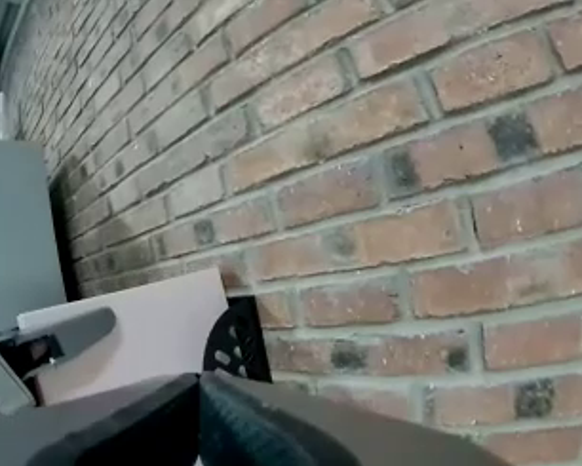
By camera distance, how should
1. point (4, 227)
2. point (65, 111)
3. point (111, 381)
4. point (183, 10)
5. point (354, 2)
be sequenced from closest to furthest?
1. point (111, 381)
2. point (354, 2)
3. point (183, 10)
4. point (4, 227)
5. point (65, 111)

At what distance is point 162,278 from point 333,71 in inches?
15.41

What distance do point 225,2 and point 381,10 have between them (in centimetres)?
21.3

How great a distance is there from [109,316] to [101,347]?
0.098ft

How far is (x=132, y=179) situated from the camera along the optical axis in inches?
17.99

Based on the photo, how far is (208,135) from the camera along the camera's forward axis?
369mm

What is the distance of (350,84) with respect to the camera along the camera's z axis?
283 millimetres

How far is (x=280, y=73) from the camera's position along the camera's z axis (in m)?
0.313

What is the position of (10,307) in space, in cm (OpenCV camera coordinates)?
(-56.5, 16.1, 39.7)

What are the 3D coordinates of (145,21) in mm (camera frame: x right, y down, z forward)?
(-235, -389, 403)

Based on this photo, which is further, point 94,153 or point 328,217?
point 94,153

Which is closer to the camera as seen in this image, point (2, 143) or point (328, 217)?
point (328, 217)

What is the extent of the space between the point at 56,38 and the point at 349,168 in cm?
97.6

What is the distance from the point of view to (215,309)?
0.332 meters

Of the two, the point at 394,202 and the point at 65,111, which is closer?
the point at 394,202

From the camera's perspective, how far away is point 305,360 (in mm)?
338

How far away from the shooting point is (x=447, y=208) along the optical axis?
0.855 feet

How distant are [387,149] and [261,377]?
0.294 m

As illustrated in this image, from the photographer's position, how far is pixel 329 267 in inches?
12.43

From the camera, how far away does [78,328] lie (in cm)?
18.1

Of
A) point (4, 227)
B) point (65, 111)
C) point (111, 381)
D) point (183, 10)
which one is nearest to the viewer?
point (111, 381)

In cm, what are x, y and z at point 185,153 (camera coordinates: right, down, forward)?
(-14.9, -11.9, 39.0)

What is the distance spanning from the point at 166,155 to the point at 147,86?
138mm
